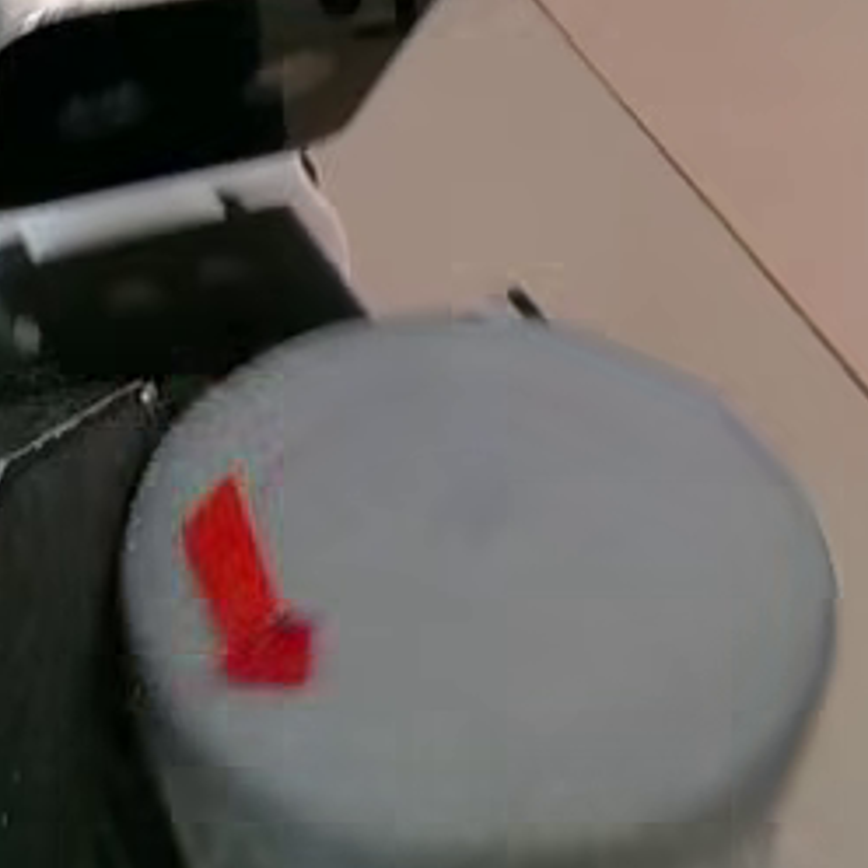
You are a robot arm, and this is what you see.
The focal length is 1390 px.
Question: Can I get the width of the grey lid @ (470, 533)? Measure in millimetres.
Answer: Somewhere near 44 mm.

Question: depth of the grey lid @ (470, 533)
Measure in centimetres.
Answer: About 8.7 cm.

